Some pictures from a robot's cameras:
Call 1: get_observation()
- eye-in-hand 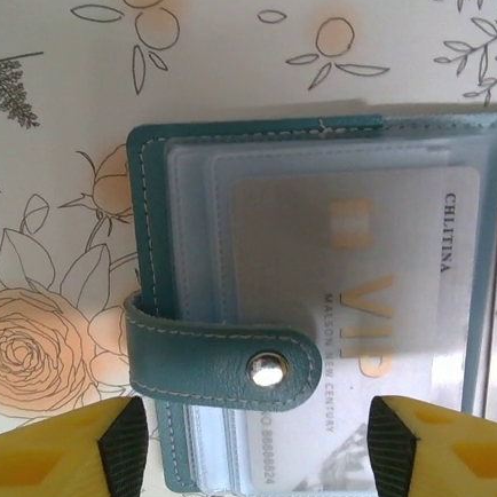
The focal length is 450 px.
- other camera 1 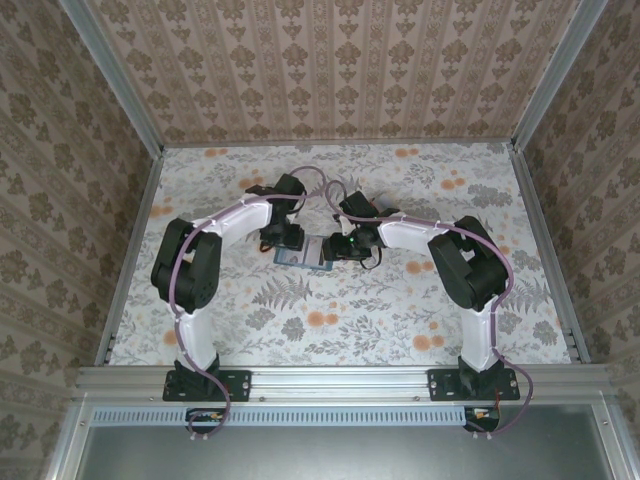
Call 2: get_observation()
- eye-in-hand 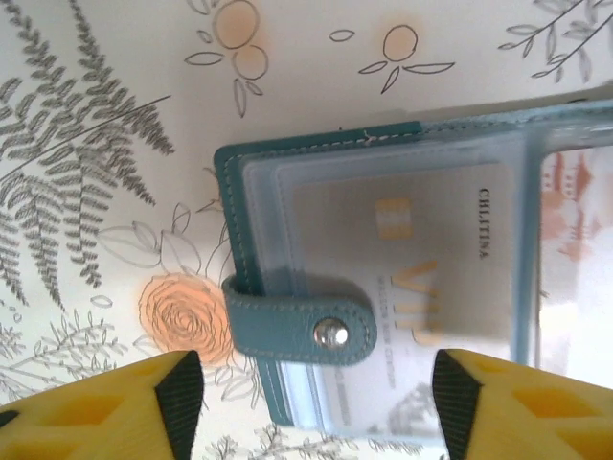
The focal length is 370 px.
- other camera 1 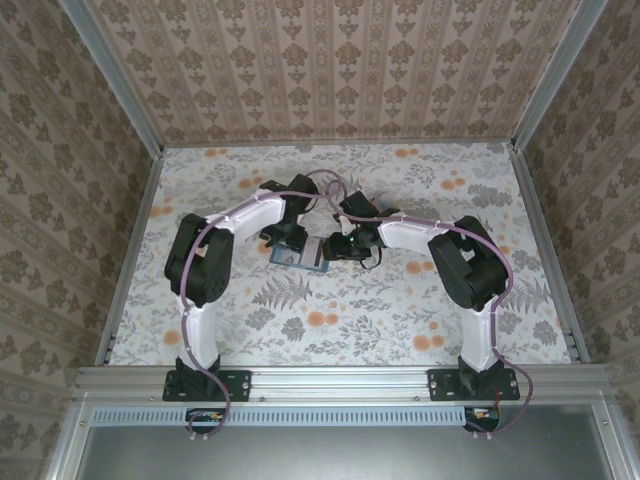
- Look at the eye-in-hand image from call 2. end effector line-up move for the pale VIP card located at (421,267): Right by 0.028 m, up by 0.020 m.
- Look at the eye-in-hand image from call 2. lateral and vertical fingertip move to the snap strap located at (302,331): Left by 0.004 m, up by 0.000 m.
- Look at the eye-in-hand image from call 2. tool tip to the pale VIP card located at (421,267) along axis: 0.015 m.
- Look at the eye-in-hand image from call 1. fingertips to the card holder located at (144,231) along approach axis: 0.024 m.
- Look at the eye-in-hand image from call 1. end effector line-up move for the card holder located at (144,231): Left by 0.026 m, up by 0.032 m.
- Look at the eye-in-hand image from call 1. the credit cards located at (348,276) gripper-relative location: Right by 0.021 m, up by 0.022 m, forward by 0.020 m.
